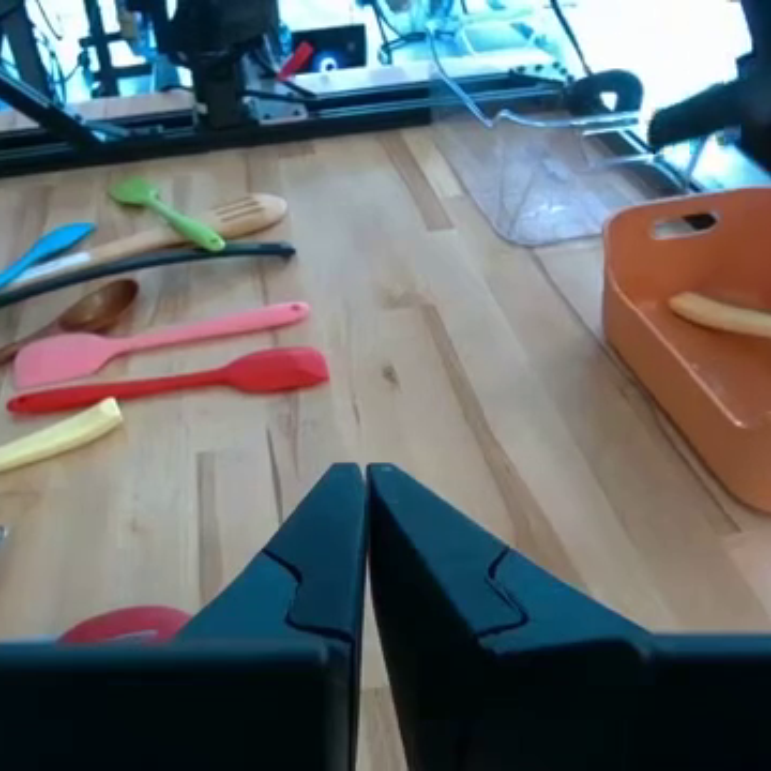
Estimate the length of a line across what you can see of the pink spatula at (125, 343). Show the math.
True size ≈ 20.7 cm
Endpoints: (14, 369), (304, 302)
Size in pixels = √((304 − 14)² + (369 − 302)²) = 298 px
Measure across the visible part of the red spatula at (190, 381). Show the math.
True size ≈ 20.5 cm
Endpoints: (10, 408), (323, 363)
Size in pixels = √((323 − 10)² + (408 − 363)²) = 316 px
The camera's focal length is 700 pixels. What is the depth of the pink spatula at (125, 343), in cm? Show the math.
Distance = focal length × true size / size in pixels = 700 × 20.7 / 298 = 48.6 cm
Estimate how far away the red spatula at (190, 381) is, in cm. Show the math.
Distance = focal length × true size / size in pixels = 700 × 20.5 / 316 = 45.4 cm
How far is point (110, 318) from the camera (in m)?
0.509
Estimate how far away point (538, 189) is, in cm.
61.0
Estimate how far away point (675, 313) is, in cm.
47.2
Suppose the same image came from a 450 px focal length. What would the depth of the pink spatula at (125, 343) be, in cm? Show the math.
Distance = focal length × true size / size in pixels = 450 × 20.7 / 298 = 31.3 cm
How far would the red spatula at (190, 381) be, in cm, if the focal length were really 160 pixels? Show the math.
Distance = focal length × true size / size in pixels = 160 × 20.5 / 316 = 10.4 cm
